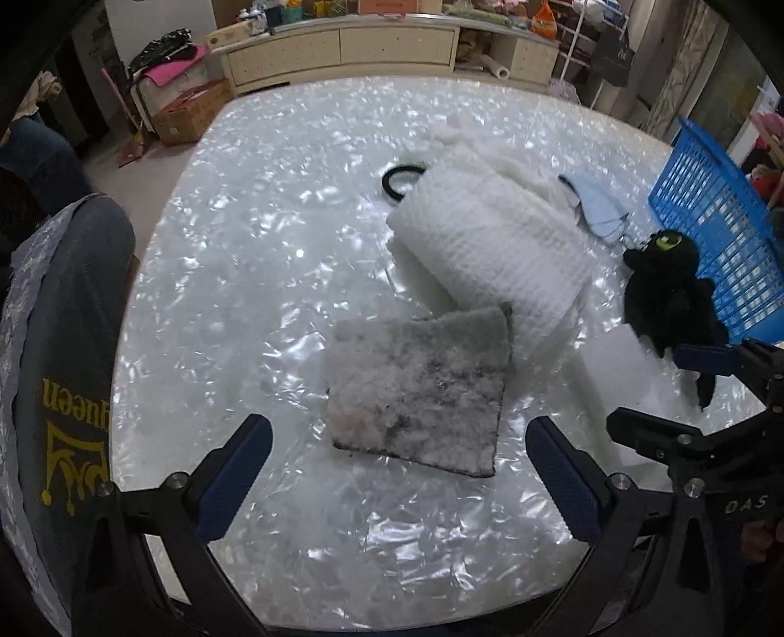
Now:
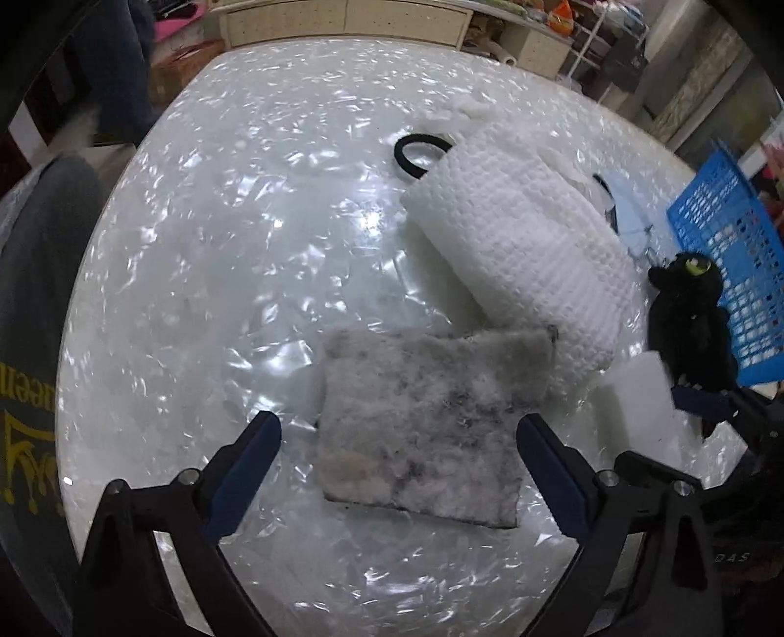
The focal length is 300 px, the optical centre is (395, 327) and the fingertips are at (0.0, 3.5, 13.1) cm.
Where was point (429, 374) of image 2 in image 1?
[411, 348]
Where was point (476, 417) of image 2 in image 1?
[451, 380]
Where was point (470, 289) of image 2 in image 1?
[442, 284]
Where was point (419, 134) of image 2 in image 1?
[402, 166]
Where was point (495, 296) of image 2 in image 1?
[458, 286]
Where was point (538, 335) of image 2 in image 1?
[492, 311]
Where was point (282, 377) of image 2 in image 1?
[303, 359]
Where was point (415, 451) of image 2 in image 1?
[402, 406]
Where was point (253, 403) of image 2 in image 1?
[281, 380]
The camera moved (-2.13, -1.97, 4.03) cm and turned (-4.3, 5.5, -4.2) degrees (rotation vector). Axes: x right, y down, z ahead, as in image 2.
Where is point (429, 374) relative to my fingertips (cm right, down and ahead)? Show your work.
Same point in image 1: (411, 348)
Lens distortion: small
Corrected for the turn = (411, 348) rotated by (4.3, -5.5, 4.2) degrees = (381, 326)
Parallax in x = 381 - 429 = -48 px
Pixels from centre = 381 - 395 = -14 px
Depth = (focal length * move right - pixels from centre * move ahead) / parallax = (300 * (-2.13) - (-14) * 4.03) / (-48) = (-639 - (-56.42)) / (-48) = -582.58 / (-48) = 12.1 cm
Right of the camera = (x - centre x) * depth / focal length = (429 - 395) * 12.1 / 300 = 1.4 cm
Down from the camera = (y - centre y) * depth / focal length = (374 - 327) * 12.1 / 300 = 1.9 cm
Offset = (right, down, depth) - fingertips = (1.4, 1.9, 12.1) - (0.0, 3.5, 13.1) = (1.4, -1.6, -1.0) cm
Is that point where the fingertips would close? maybe
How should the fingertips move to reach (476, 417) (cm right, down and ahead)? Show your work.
Same point in image 1: (451, 380)
Lens distortion: small
Corrected for the turn = (451, 380) rotated by (4.3, -5.5, 4.2) degrees = (418, 359)
Parallax in x = 418 - 476 = -58 px
Pixels from centre = 418 - 395 = 23 px
Depth = (focal length * move right - pixels from centre * move ahead) / parallax = (300 * (-2.13) - 23 * 4.03) / (-58) = (-639 - 92.69) / (-58) = -731.69 / (-58) = 12.6 cm
Right of the camera ~ 3.6 cm
Down from the camera ~ 4.0 cm
Offset = (right, down, depth) - fingertips = (3.6, 4.0, 12.6) - (0.0, 3.5, 13.1) = (3.6, 0.5, -0.5) cm
Is that point where the fingertips would close? maybe
